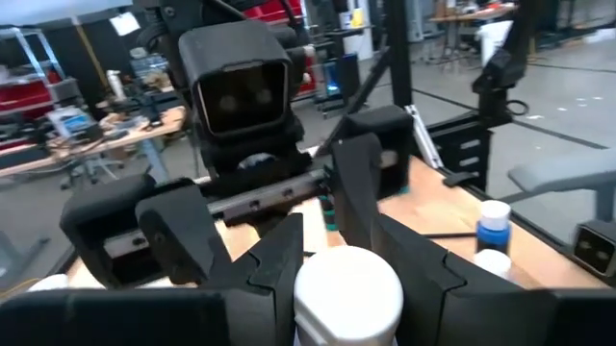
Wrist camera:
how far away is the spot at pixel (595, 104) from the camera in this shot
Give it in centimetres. 279 cm
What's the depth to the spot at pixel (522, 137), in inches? 99 in
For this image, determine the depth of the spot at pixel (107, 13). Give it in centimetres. 391 cm
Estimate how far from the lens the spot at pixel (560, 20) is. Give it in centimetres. 450 cm
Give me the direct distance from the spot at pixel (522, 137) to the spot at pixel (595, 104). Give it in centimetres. 96 cm
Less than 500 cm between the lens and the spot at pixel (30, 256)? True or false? true
